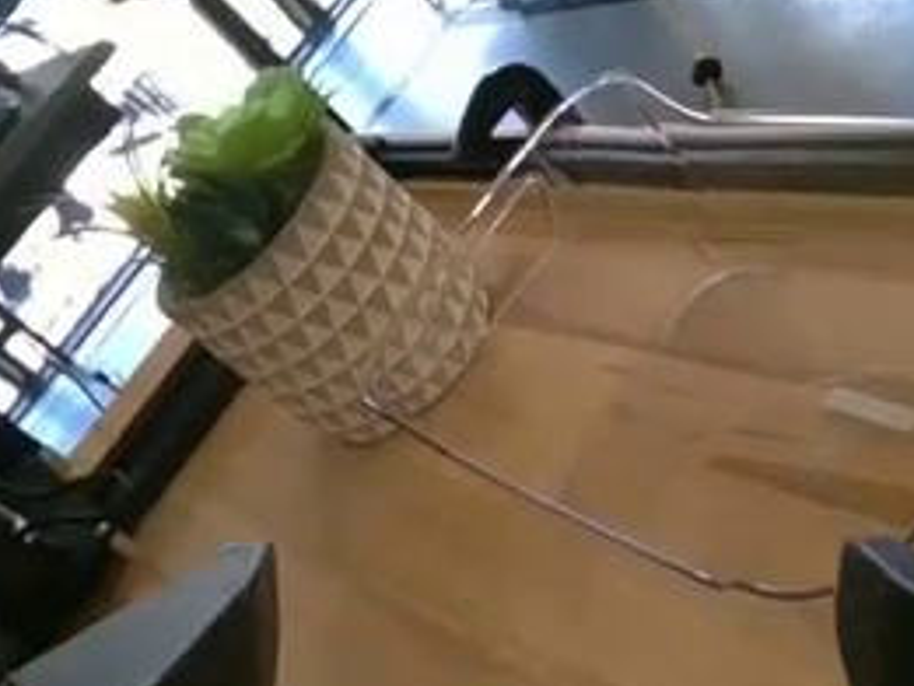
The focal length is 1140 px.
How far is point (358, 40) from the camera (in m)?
3.55
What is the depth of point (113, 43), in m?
1.08
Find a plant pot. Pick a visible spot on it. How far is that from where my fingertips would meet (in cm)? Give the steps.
Where the fingertips would meet: pixel (572, 582), depth ≈ 10.9 cm
Plant pot: pixel (344, 320), depth ≈ 55.5 cm
Ahead = object depth − fingertip depth = 55.5 − 10.9 = 44.6 cm
Right of the fingertips ≈ -6.8 cm
Down from the fingertips ≈ -5.2 cm
Straight-line distance = √(ahead² + right² + down²) = √(44.6² + (-6.8)² + (-5.2)²) = 45.4 cm
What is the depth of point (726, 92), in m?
2.27
